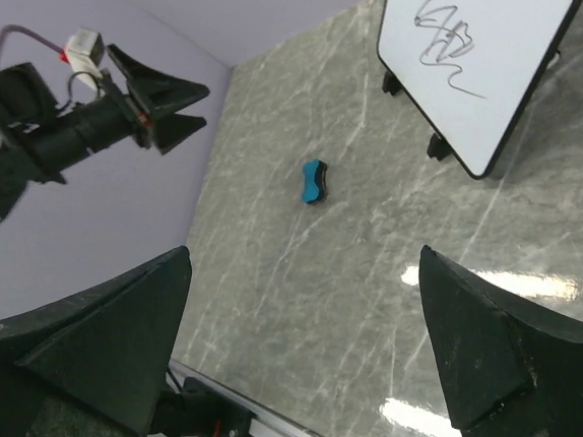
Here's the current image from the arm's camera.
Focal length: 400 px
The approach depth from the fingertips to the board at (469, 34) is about 31.4cm.
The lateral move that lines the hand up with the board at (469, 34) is 15.8cm right.
